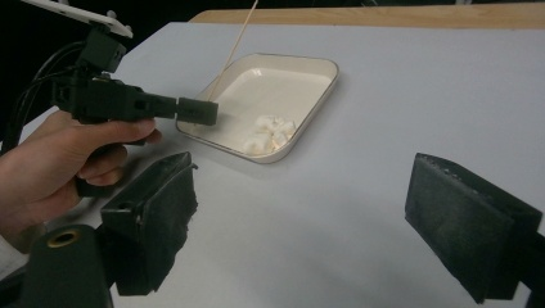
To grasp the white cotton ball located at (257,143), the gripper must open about 1.0 inches.
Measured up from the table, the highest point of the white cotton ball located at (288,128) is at 0.8 inches.
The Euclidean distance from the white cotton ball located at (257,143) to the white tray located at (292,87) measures 4.0 inches.
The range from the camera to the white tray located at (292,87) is 12.7 inches.
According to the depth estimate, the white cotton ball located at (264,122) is 10.7 inches from the camera.
